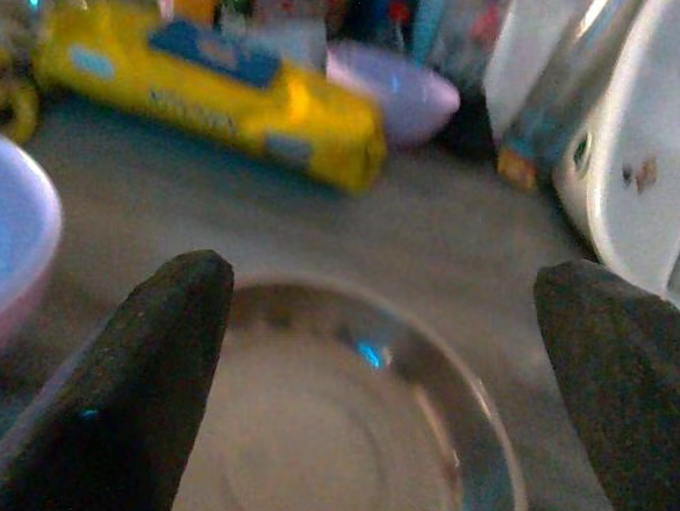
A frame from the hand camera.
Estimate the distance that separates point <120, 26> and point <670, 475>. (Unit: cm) About 35.3 cm apart.
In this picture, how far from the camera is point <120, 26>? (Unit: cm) Estimated at 30.1 cm.
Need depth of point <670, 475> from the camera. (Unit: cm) Close to 6.3 cm.
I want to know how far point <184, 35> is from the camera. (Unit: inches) Around 12.6 in.
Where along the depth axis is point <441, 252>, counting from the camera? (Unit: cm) Estimated at 32.9 cm.
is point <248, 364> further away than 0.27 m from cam Nope.
